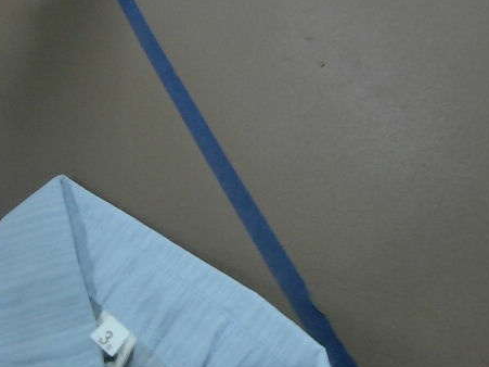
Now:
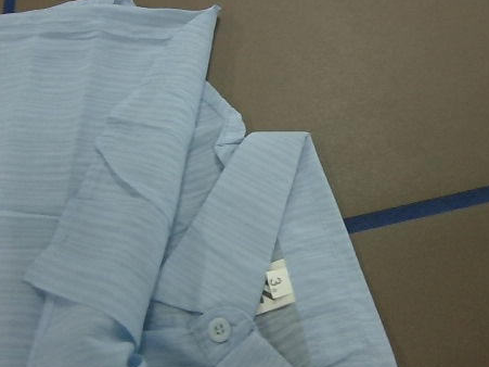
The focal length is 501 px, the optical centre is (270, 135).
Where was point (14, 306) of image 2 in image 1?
out of view
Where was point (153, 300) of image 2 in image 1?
out of view
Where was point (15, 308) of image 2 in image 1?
out of view
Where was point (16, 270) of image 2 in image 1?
out of view
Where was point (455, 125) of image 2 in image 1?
out of view
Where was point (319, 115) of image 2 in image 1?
out of view
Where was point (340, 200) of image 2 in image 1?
out of view
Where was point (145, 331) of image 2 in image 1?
out of view
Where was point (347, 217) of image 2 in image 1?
out of view
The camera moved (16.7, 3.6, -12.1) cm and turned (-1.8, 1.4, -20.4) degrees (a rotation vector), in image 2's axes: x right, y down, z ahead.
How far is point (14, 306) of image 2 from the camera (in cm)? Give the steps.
In image 1: out of view, so can't triangulate
Depth ≈ 27.2 cm
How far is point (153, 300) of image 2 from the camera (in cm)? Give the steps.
In image 1: out of view, so can't triangulate
Depth ≈ 27.8 cm
